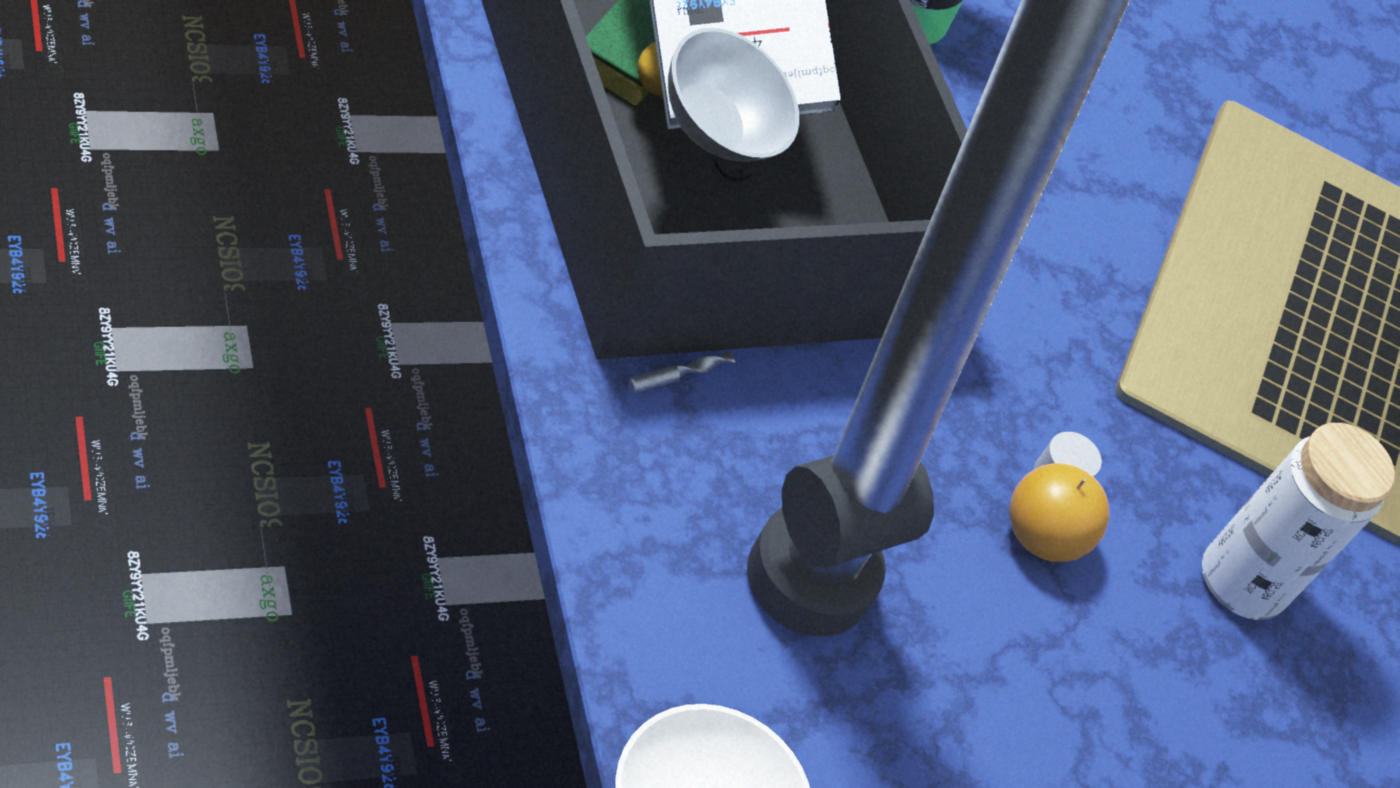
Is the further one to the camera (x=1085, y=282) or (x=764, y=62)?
(x=1085, y=282)

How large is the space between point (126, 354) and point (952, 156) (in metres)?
1.213

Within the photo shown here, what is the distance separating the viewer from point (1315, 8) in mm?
1971

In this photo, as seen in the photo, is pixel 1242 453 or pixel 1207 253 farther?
pixel 1207 253

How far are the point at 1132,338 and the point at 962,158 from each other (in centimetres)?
52.2

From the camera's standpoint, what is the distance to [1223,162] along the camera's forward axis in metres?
1.806

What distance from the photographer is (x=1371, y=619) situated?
159.7 cm

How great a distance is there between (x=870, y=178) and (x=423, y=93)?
49.33 inches

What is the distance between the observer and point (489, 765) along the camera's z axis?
234.9 centimetres

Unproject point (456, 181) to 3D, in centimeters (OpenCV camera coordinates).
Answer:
(-16.8, -14.6, 161.1)

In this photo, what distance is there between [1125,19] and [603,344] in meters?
0.612

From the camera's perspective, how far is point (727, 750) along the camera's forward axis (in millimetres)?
1379

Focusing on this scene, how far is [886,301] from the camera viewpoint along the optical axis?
5.173 feet

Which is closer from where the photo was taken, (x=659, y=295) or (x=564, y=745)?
(x=659, y=295)

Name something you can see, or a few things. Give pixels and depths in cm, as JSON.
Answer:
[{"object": "bowl", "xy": [731, 96], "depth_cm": 158.9}]

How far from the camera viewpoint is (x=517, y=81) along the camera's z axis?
1.633 m

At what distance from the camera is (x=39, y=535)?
235.1cm

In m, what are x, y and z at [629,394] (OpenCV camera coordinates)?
(-0.046, 0.000, 1.524)
